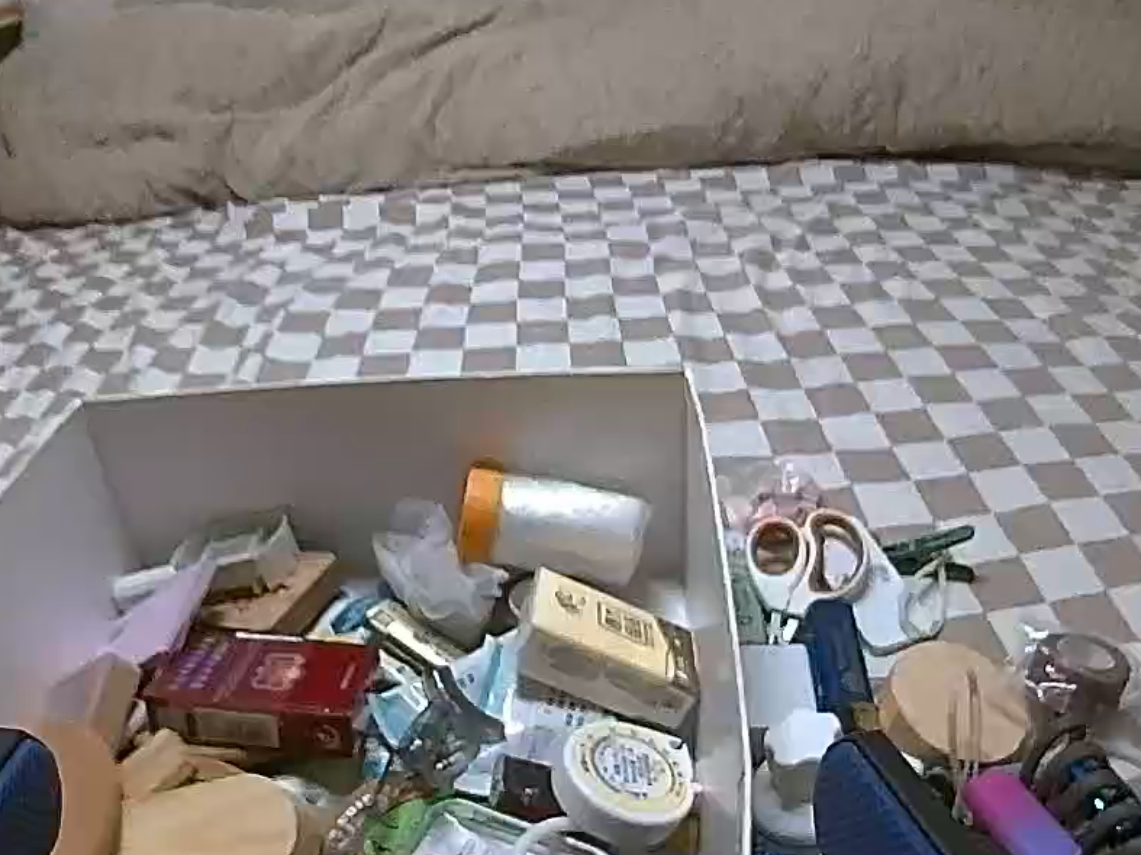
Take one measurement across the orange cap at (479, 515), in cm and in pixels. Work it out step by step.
Real size: about 4.4 cm
Edge pixels: (474, 562), (485, 464)
Size in pixels = sqrt((485 - 474)^2 + (562 - 464)^2) = 99 px
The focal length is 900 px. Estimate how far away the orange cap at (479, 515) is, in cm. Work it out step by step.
Depth = focal length * real size / size in pixels = 900 * 4.4 / 99 = 40.0 cm
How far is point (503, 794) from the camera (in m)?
0.308
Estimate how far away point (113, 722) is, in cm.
34.2
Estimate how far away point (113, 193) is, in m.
1.019
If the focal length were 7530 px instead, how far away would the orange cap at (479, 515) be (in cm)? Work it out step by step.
Depth = focal length * real size / size in pixels = 7530 * 4.4 / 99 = 334.7 cm
